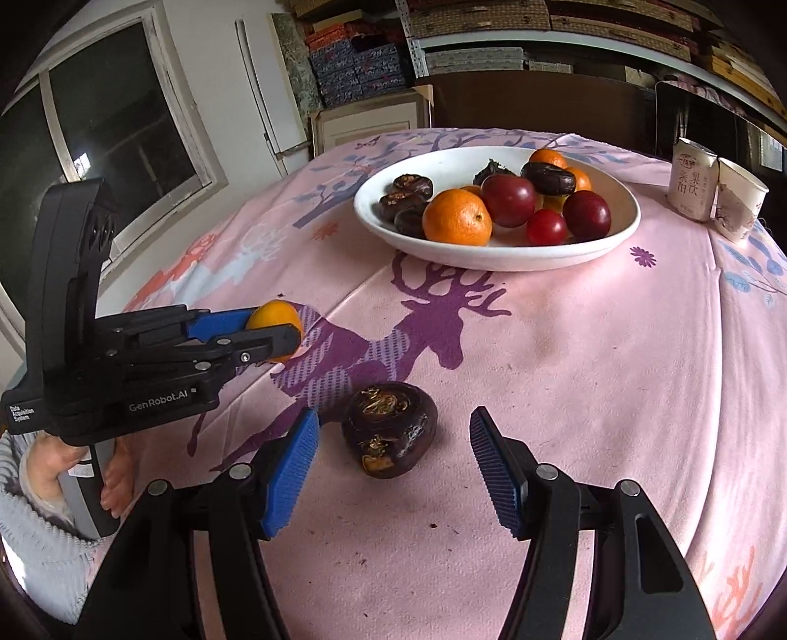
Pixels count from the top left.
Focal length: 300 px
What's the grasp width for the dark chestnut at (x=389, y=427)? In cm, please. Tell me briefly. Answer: 3.9 cm or so.
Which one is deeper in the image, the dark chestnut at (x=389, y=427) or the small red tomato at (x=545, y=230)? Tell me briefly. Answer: I'd go with the small red tomato.
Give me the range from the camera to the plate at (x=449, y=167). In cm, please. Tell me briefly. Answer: 31.7 cm from the camera.
